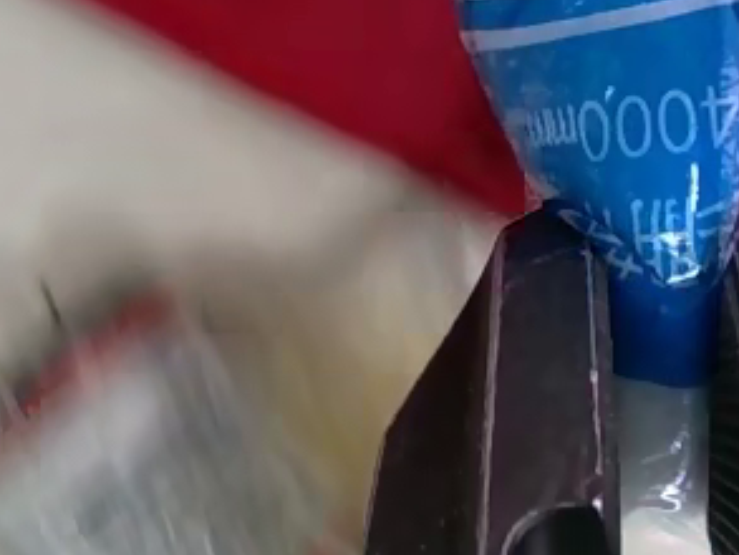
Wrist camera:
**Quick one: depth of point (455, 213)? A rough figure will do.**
11 cm

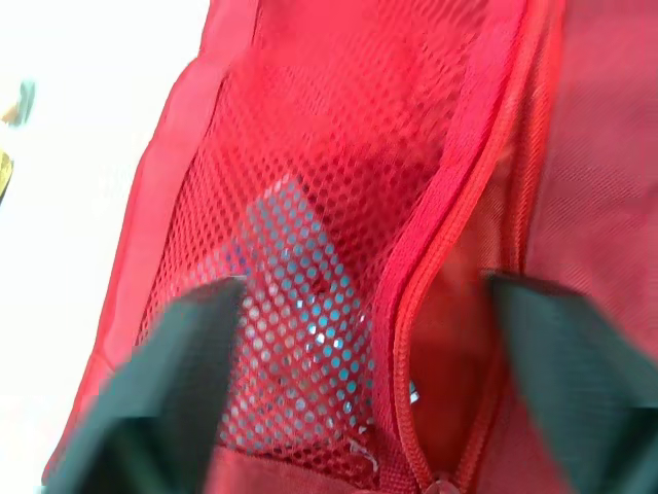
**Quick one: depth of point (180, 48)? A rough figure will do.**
19 cm

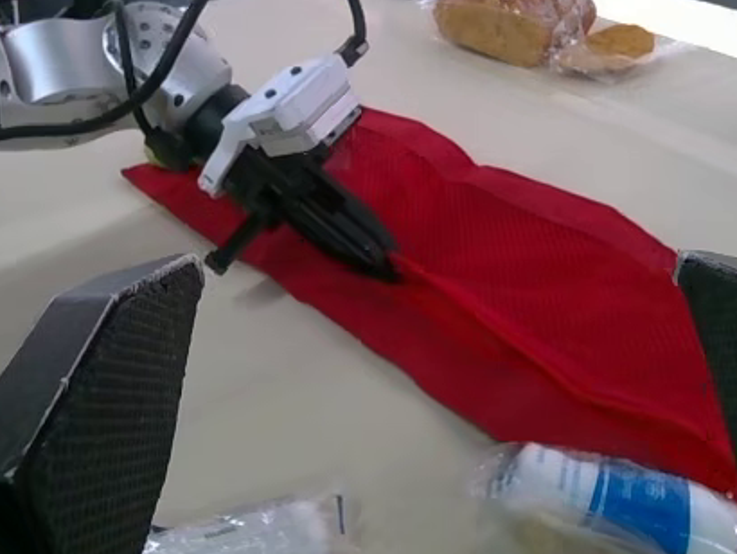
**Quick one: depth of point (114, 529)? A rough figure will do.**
7 cm

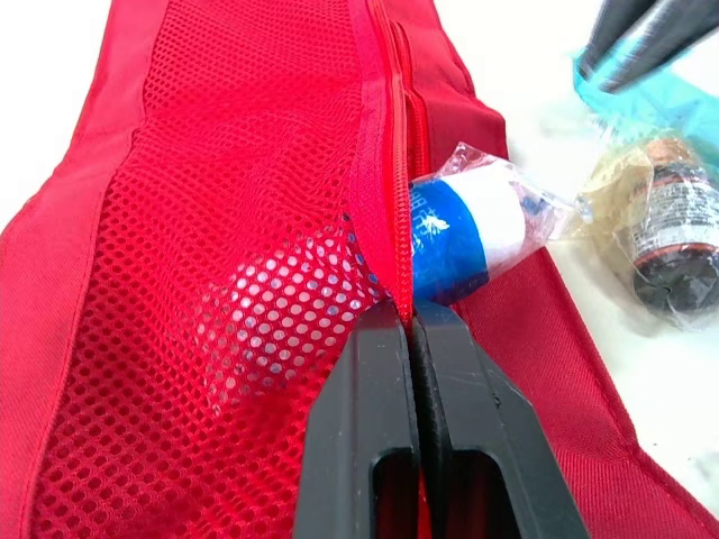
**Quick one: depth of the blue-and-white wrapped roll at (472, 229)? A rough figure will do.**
11 cm

